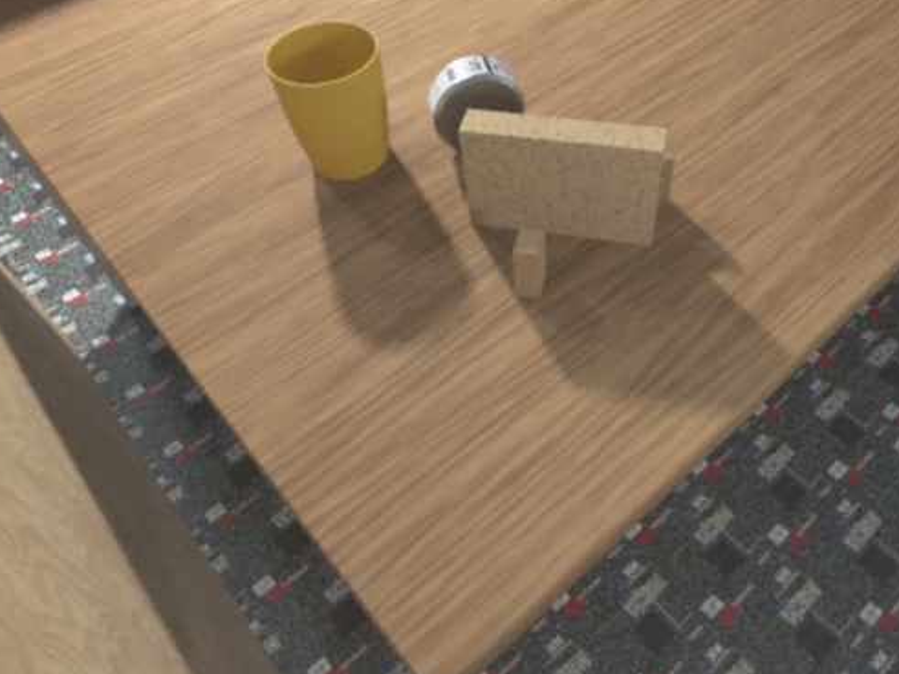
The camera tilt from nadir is 37 deg.
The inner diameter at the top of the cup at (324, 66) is 92mm.
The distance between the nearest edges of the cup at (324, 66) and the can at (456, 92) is 37mm.
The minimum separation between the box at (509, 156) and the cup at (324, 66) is 97mm.
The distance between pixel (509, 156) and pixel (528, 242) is 72mm.
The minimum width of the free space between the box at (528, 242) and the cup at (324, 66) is 181mm.
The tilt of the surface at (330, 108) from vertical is 2 deg.
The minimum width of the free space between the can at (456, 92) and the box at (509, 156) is 60mm.
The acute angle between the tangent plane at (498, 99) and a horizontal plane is 90 deg.
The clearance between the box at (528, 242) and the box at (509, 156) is 46mm.
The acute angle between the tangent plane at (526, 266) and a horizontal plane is 90 deg.
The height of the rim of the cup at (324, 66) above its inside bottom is 107mm.
